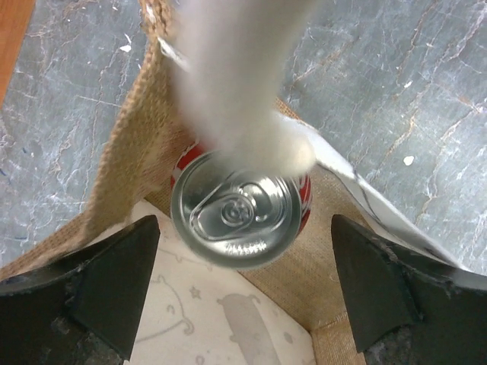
Query: how much left or right till im lined up with the canvas bag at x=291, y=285
Give it in centimeters. Roughly is fine.
Result: 4 to the right
